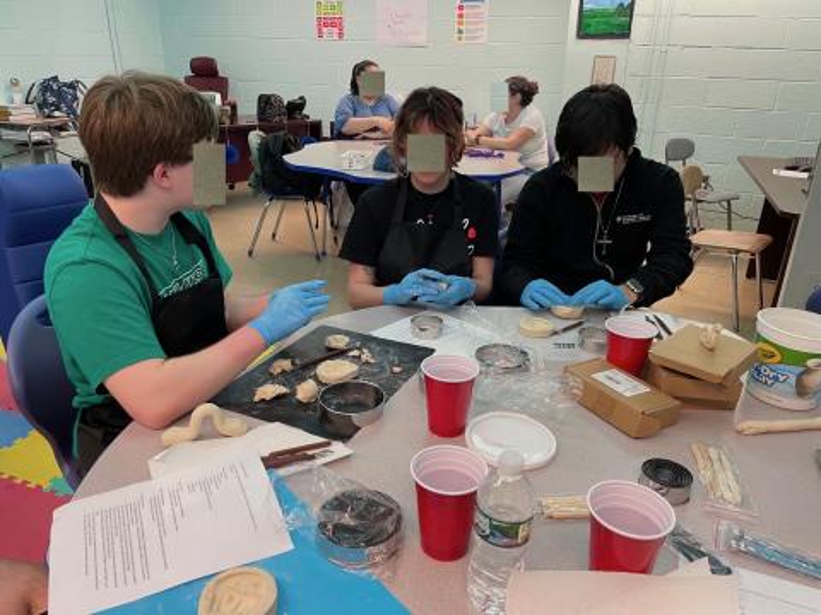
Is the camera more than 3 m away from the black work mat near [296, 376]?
No
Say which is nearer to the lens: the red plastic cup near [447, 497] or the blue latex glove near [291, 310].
Should be the red plastic cup.
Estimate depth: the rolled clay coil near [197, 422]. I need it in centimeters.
Maybe 111.2 cm.
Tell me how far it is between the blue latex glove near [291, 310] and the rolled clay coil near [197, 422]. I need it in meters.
Best guess: 0.255 m.
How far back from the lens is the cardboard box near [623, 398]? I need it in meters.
Depth: 1.142 m.
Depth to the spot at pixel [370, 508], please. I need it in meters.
It's roughly 0.979 m from the lens.
